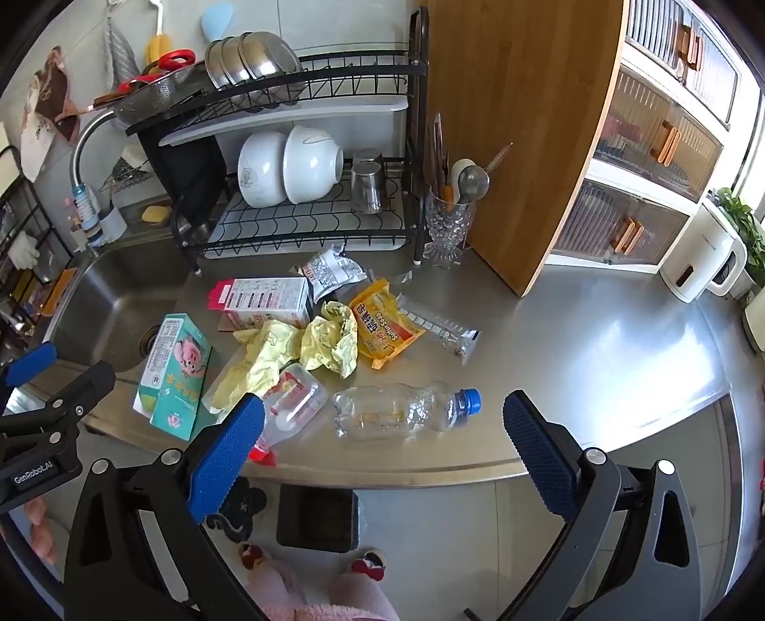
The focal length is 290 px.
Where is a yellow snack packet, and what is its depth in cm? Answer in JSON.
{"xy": [386, 333], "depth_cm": 36.0}
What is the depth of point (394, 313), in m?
0.36
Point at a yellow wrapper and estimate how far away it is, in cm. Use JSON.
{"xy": [330, 337], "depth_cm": 34.7}
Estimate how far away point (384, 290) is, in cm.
38.2
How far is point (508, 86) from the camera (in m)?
0.26
